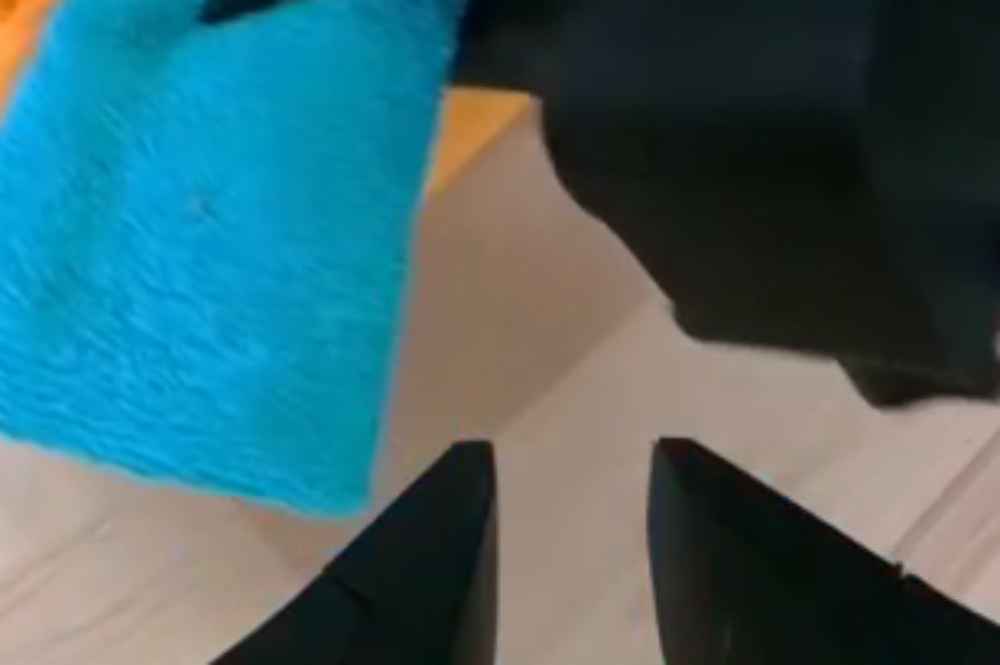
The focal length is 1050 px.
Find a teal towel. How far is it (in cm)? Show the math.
Location: (150, 319)
Edges: (39, 50), (429, 137)
Size in the image = sqrt((429 - 39)**2 + (137 - 50)**2) = 400 px
Actual size ~ 6.7 cm
Depth = focal length * actual size / size in the image = 1050 * 6.7 / 400 = 17.6 cm
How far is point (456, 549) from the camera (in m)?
0.08
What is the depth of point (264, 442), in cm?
16.2
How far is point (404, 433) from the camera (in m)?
0.25
